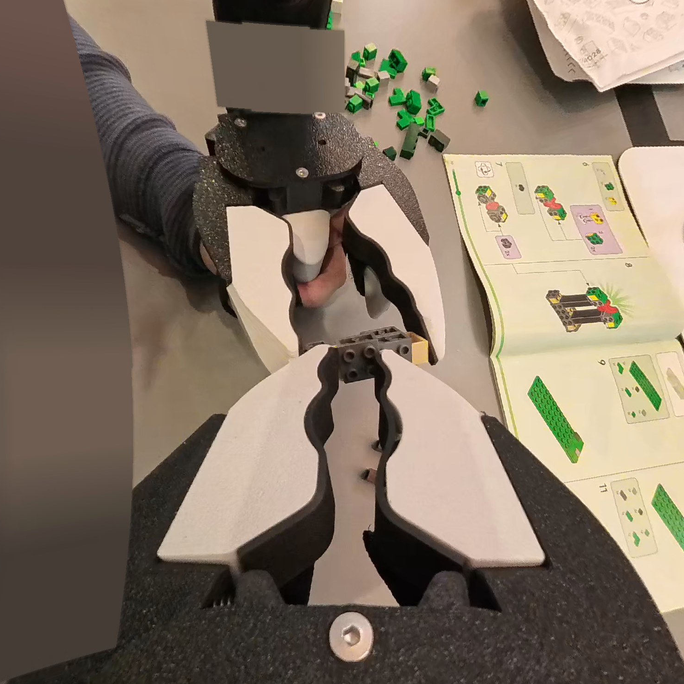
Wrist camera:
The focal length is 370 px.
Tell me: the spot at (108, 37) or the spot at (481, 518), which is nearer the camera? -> spot at (481, 518)
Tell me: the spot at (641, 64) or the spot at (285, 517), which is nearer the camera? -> spot at (285, 517)
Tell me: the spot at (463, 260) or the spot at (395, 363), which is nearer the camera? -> spot at (395, 363)
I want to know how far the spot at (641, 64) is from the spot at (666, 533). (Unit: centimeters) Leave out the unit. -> 40.8
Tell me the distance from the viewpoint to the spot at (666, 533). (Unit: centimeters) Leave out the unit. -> 25.4
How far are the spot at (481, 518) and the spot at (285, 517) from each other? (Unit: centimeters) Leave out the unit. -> 3.6
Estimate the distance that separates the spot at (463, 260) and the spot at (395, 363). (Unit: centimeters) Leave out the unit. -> 23.1
